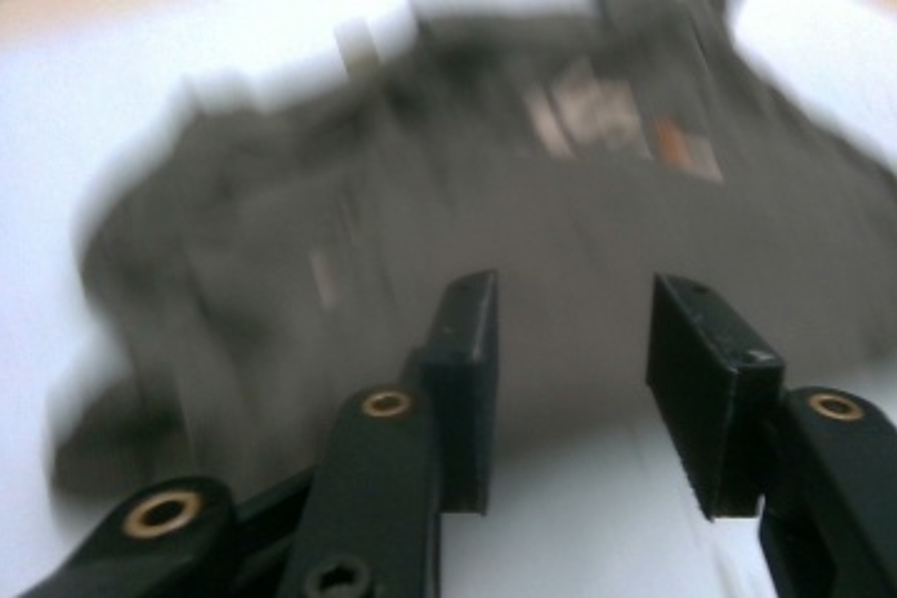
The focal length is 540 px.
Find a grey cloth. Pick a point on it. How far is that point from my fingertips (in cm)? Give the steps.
Where the fingertips would meet: pixel (567, 335), depth ~ 11.4 cm
Grey cloth: pixel (569, 153), depth ~ 23.3 cm
Forward = object depth - fingertip depth = 23.3 - 11.4 = 11.9 cm
Right of the fingertips ~ 1.1 cm
Down from the fingertips ~ -7.1 cm
Distance = sqrt(forward**2 + right**2 + down**2) = sqrt(11.9**2 + 1.1**2 + (-7.1)**2) = 13.9 cm
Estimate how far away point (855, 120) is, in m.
0.276
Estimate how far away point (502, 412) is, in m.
0.164
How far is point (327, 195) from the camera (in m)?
0.203
